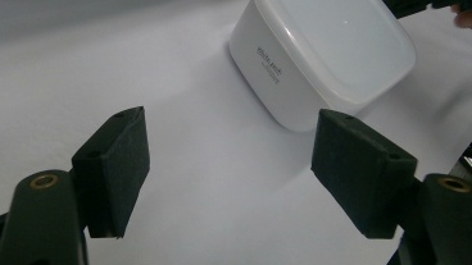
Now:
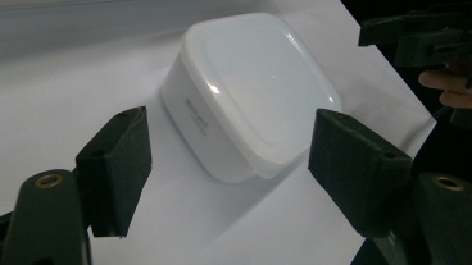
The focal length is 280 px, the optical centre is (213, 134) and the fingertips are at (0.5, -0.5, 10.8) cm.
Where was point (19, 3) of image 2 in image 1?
out of view
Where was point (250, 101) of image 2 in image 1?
[326, 45]
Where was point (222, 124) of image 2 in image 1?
[299, 68]
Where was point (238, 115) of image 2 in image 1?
[316, 58]
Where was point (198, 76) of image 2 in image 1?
[274, 22]
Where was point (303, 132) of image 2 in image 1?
[379, 73]
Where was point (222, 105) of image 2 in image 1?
[299, 49]
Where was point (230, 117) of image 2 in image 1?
[308, 59]
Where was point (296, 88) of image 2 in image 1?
[369, 33]
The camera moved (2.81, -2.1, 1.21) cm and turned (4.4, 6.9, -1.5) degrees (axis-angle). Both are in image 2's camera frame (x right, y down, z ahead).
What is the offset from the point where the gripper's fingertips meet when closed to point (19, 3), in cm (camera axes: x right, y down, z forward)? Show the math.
Same point in image 1: out of view, so can't triangulate
Depth ≈ 19.6 cm
Right of the camera ≈ -13.7 cm
Down from the camera ≈ -9.4 cm
Offset = (right, down, depth) − fingertips = (-13.7, -9.4, 19.6) − (0.5, -0.5, 10.8) = (-14.2, -8.9, 8.8) cm
Would closing now pinch that exact spot? no
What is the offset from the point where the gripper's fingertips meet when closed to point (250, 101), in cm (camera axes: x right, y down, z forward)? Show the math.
Same point in image 1: (326, 45)
Lens distortion: small
Corrected for the turn = (326, 45) rotated by (-4.4, -6.9, 1.5) degrees = (288, 74)
Parallax in x = 288 − 250 = 38 px
Pixels from centre = 288 − 213 = 75 px
Depth = (focal length × move right − pixels from centre × move ahead) ÷ parallax = (280 × 2.81 − 75 × 1.21) ÷ 38 = (786.8 − 90.75) ÷ 38 = 696.05 ÷ 38 = 18.3 cm
Right of the camera = (x − centre x) × depth ÷ focal length = (250 − 213) × 18.3 ÷ 280 = 2.4 cm
Down from the camera = (y − centre y) × depth ÷ focal length = (101 − 134) × 18.3 ÷ 280 = -2.2 cm
Offset = (right, down, depth) − fingertips = (2.4, -2.2, 18.3) − (0.5, -0.5, 10.8) = (1.9, -1.7, 7.5) cm
Would closing now pinch that exact spot? no
